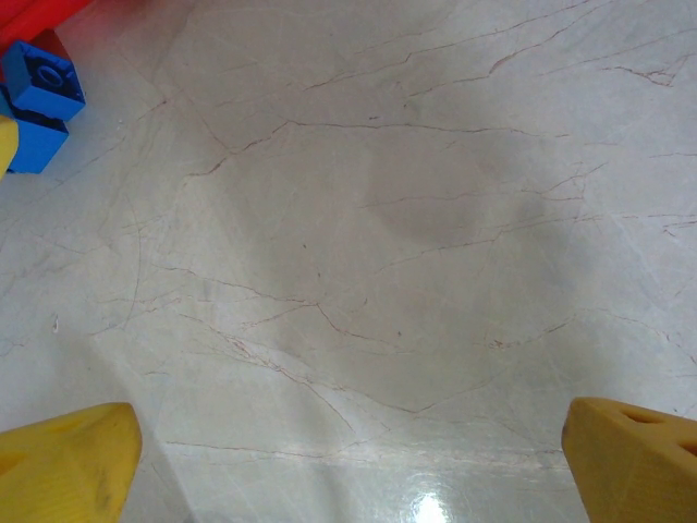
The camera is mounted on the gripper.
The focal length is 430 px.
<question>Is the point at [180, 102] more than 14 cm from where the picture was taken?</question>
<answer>Yes.</answer>
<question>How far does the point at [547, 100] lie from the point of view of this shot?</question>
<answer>Around 16 cm.</answer>
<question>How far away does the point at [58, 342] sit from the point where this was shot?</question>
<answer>It's roughly 27 cm from the lens.</answer>
